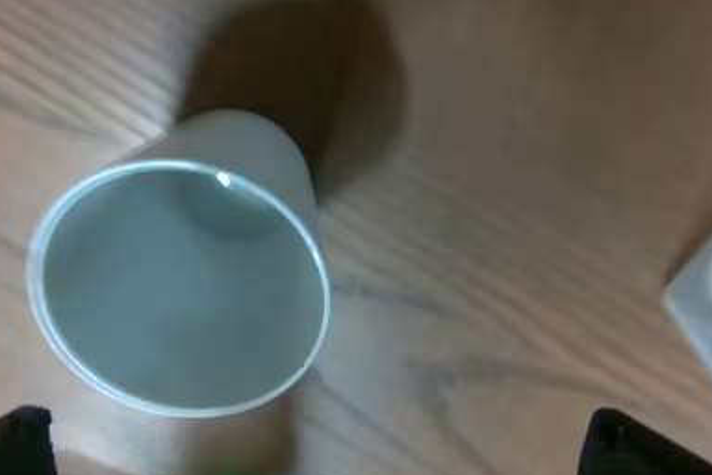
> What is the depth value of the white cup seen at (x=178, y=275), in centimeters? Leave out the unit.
21.4
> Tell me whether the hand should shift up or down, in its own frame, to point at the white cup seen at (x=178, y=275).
down
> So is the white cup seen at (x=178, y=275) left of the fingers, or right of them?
left
